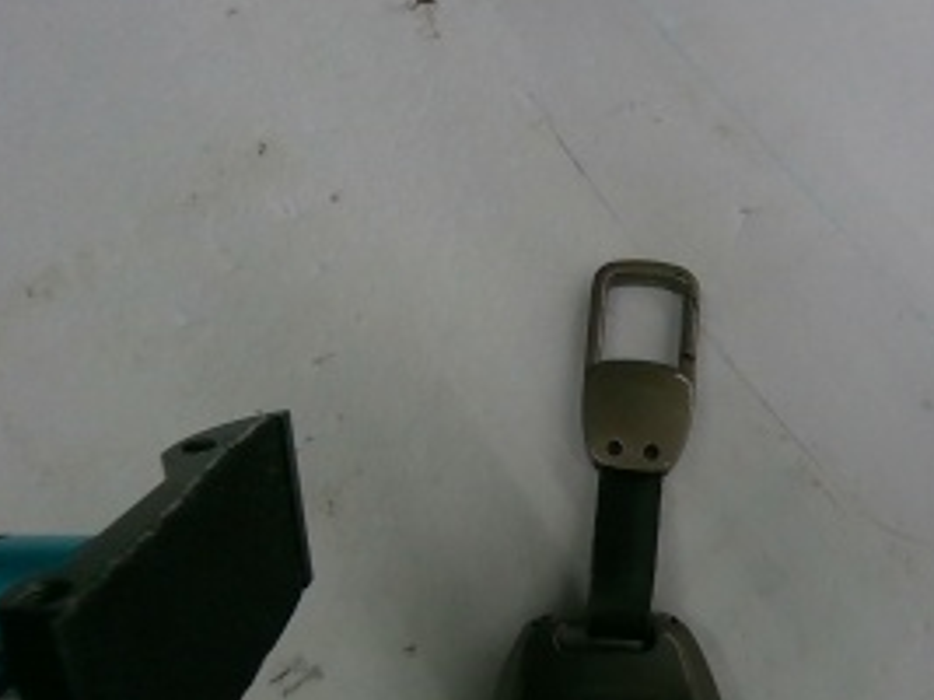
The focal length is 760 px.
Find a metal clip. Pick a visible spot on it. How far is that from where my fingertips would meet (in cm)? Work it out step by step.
Where the fingertips would meet: pixel (639, 453), depth: about 11.2 cm
Metal clip: pixel (638, 390), depth: about 13.8 cm
Forward = object depth - fingertip depth = 13.8 - 11.2 = 2.6 cm
Right of the fingertips: about 0.2 cm
Down from the fingertips: about -1.0 cm
Total distance = sqrt(forward^2 + right^2 + down^2) = sqrt(2.6^2 + 0.2^2 + (-1.0)^2) = 2.8 cm
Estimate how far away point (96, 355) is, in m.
0.150
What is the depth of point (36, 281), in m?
0.155
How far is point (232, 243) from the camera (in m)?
0.156
